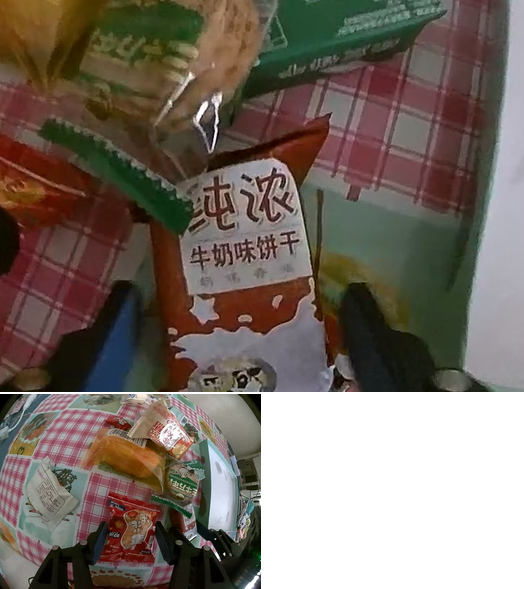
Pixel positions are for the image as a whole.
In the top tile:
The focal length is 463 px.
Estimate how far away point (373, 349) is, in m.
0.09
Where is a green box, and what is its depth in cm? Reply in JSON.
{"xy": [349, 9], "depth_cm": 12.7}
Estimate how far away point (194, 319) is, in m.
0.11
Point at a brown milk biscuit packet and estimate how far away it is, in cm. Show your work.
Position in the image: (252, 301)
Endpoints: (156, 285), (314, 273)
Size in the image = √((314 − 156)² + (285 − 273)²) = 158 px
Actual size ≈ 3.9 cm
Distance = focal length × actual size ÷ size in the image = 463 × 3.9 ÷ 158 = 11.4 cm
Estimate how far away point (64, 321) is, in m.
0.14
